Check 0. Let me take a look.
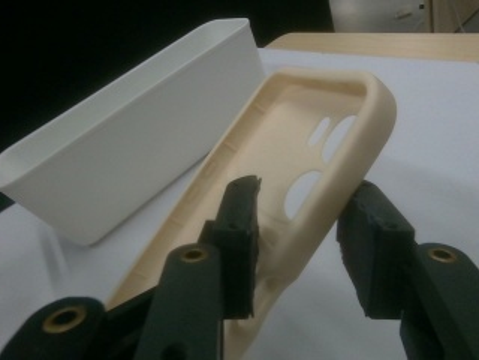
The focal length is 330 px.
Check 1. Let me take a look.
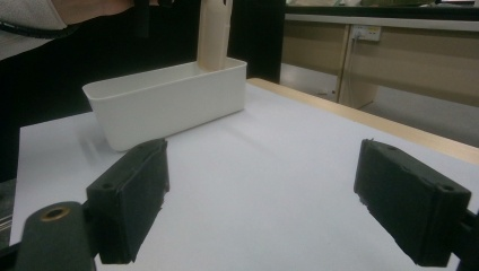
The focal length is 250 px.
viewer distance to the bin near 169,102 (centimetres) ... 40.0
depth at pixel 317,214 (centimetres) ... 26.9
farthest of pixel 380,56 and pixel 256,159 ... pixel 380,56
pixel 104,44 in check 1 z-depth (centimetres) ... 80.5
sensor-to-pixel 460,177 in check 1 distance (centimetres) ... 30.5
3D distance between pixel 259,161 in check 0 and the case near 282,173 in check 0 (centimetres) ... 2.1
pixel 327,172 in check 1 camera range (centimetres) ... 33.0
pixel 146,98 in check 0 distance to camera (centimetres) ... 30.1
